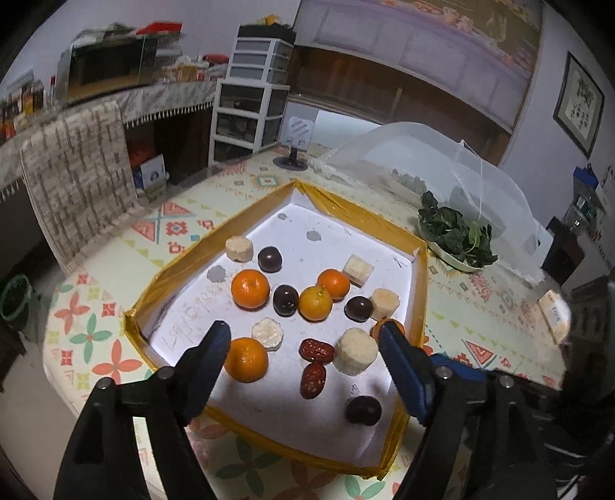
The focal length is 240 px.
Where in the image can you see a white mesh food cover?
[430,161]

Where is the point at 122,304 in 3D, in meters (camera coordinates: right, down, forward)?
(-0.183, 0.043, 0.183)

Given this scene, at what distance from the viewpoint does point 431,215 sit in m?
0.40

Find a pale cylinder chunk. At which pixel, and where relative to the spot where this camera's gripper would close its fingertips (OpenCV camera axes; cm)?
[355, 357], offset (4.0, 4.2, 4.5)

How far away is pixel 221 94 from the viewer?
116.3cm

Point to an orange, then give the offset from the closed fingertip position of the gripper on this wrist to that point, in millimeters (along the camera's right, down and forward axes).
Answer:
(246, 359), offset (-42, 36, 25)

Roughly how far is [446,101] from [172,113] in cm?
162.6

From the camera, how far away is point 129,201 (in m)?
0.68

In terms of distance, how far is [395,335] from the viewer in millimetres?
98

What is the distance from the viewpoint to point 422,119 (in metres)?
1.18

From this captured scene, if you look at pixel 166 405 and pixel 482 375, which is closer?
pixel 166 405

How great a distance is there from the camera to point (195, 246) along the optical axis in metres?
0.21

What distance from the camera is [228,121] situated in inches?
50.07

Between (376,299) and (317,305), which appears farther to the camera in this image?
(376,299)

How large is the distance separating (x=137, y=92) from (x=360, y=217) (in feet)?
3.81

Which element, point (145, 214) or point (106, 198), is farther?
point (106, 198)

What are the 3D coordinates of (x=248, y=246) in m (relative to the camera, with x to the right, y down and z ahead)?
(-0.063, -0.016, 0.255)

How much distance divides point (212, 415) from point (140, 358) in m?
0.09

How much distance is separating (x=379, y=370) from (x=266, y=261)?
16.1 centimetres

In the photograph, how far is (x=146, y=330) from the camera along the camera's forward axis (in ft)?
0.53
